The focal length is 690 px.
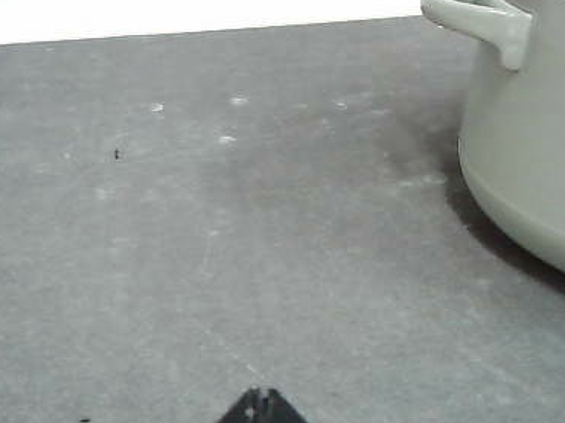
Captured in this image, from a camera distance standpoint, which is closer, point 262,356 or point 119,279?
point 262,356

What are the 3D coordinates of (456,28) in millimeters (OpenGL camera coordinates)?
(77, 81, -321)

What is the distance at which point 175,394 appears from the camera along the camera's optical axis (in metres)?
0.281

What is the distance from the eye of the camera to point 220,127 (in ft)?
1.700

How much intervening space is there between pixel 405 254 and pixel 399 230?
0.025 metres

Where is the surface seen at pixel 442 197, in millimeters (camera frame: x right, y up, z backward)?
(96, 8, -422)

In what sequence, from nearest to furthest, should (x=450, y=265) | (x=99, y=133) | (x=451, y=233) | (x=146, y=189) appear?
(x=450, y=265) → (x=451, y=233) → (x=146, y=189) → (x=99, y=133)

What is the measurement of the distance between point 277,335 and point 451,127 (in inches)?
10.23

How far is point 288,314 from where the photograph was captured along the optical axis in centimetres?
32.6

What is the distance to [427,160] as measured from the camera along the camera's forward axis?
1.522ft

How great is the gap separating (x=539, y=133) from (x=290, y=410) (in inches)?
9.38

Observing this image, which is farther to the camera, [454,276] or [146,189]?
[146,189]

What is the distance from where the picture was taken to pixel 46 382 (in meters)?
0.288

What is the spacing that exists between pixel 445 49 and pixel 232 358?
1.489 feet

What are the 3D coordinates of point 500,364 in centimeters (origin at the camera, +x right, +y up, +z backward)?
(9.3, -6.6, -29.5)

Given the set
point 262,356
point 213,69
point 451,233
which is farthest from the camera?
point 213,69

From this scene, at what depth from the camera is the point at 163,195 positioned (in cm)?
42.9

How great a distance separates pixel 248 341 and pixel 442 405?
89 mm

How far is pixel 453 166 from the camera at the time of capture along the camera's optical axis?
17.97 inches

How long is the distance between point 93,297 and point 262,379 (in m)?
0.104

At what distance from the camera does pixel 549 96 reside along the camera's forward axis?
12.03 inches

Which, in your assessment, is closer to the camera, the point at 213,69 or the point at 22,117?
the point at 22,117

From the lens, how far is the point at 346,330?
315mm
